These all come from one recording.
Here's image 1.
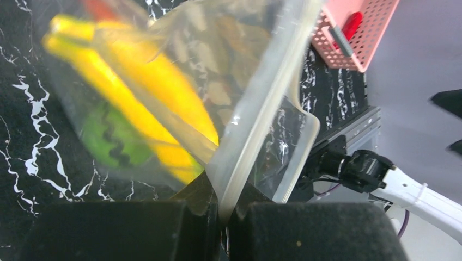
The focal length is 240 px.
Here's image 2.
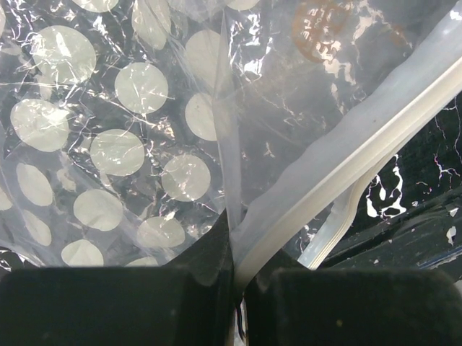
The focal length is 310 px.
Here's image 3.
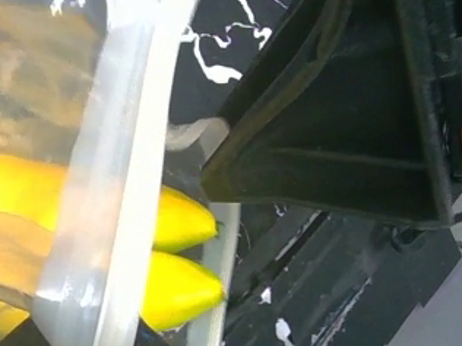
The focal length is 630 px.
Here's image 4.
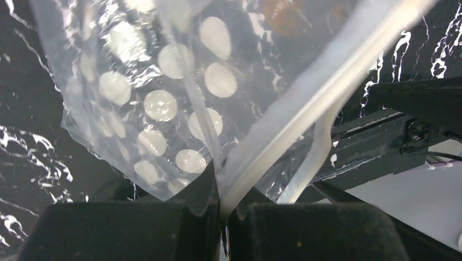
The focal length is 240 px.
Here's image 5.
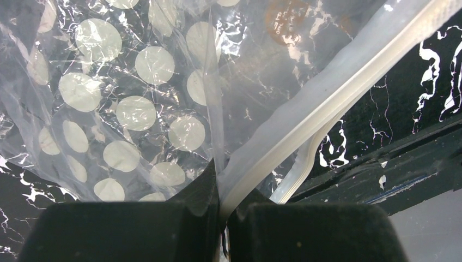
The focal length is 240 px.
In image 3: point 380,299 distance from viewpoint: 51 cm.
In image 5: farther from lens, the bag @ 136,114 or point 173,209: The bag @ 136,114.
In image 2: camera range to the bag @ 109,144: 23 cm.
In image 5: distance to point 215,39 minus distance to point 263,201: 14 cm.
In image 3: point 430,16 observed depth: 15 cm.
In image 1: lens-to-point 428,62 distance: 57 cm.
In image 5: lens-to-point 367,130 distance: 30 cm.
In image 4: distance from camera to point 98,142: 30 cm.
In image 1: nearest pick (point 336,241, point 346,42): Point 336,241.
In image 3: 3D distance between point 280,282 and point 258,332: 4 cm.
